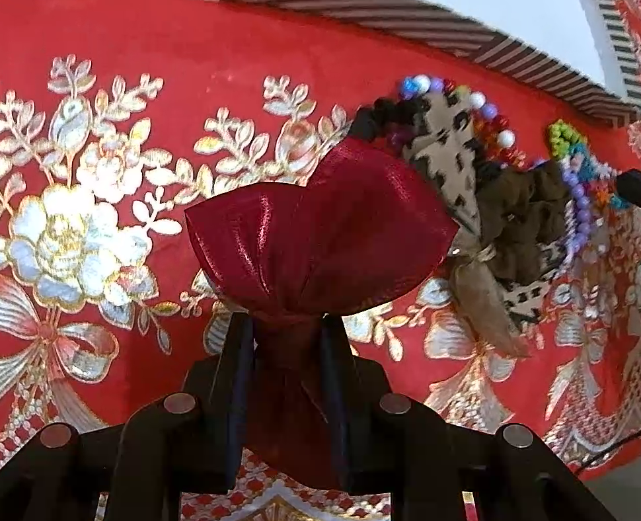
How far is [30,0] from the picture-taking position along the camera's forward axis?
133 mm

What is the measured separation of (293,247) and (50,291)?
0.107 meters

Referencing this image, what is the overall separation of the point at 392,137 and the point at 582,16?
29.6cm

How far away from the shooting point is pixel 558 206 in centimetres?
19.6

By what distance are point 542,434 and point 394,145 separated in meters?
0.204

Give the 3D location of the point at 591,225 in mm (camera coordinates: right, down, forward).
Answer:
(196, -21, 245)

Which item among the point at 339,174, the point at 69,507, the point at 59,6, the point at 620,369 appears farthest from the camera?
the point at 620,369

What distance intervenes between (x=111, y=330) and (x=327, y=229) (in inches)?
3.95

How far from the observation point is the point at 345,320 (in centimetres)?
18.0

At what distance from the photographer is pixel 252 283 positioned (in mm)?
119

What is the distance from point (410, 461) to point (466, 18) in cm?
19.8

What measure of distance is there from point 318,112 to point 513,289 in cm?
13.6

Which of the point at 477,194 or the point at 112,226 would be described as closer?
the point at 112,226

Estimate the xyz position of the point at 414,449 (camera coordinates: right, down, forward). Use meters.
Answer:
(0.018, 0.036, 0.070)

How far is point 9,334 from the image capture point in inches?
5.24

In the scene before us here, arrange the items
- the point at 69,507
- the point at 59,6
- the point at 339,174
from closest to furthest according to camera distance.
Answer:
the point at 69,507 → the point at 339,174 → the point at 59,6

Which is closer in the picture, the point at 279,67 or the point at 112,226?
the point at 112,226

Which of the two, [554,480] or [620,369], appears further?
[620,369]

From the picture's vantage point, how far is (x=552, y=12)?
25.7cm

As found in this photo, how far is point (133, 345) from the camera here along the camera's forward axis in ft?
0.497

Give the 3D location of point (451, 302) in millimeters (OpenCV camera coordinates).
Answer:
(66, 22, 199)

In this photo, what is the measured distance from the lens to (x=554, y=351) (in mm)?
224

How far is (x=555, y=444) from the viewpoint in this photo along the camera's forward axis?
222 millimetres
